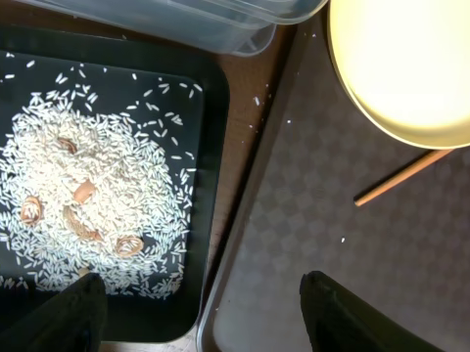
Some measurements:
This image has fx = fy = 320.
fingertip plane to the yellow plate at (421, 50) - 18.1 cm
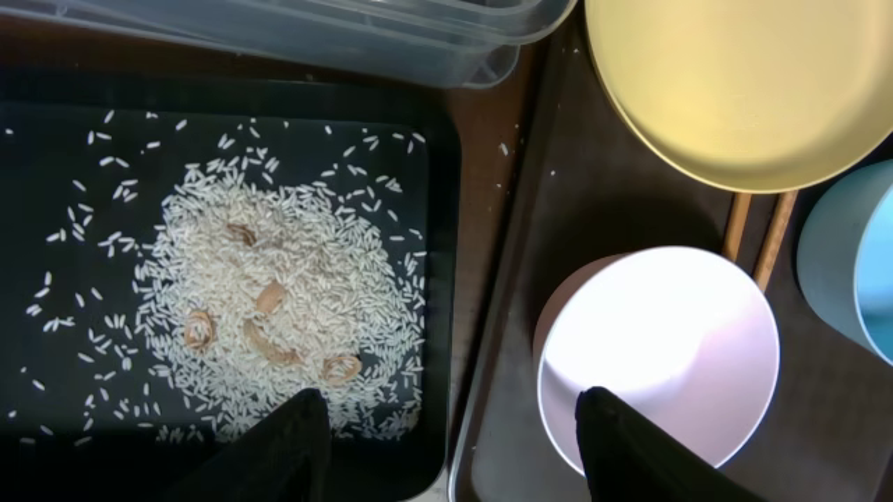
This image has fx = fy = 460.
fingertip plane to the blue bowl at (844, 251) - 12.9 cm
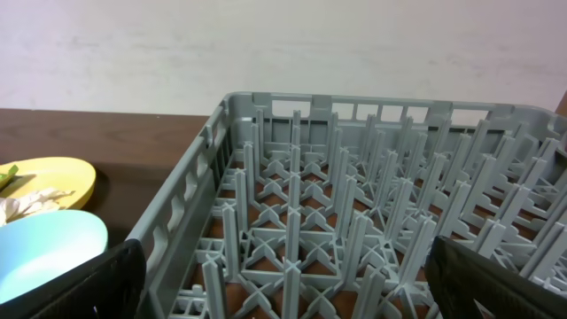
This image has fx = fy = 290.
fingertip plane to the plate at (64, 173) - 28.6 cm
